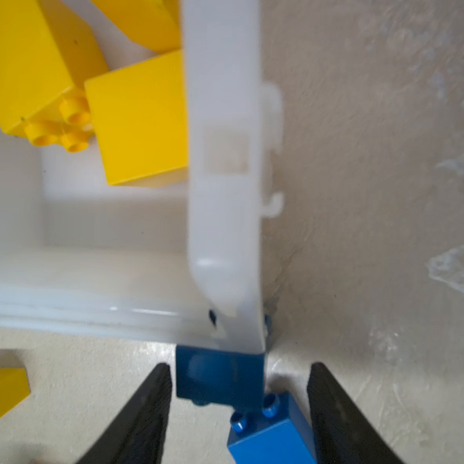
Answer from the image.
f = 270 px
From the camera's viewpoint, would 'go left of the yellow brick at column 136, row 96' be a good hint for finding the small blue brick at column 274, row 442? no
To crop this photo so the small blue brick at column 274, row 442 is cut out but the yellow brick at column 136, row 96 stays in, which side should be trimmed: left or right? right
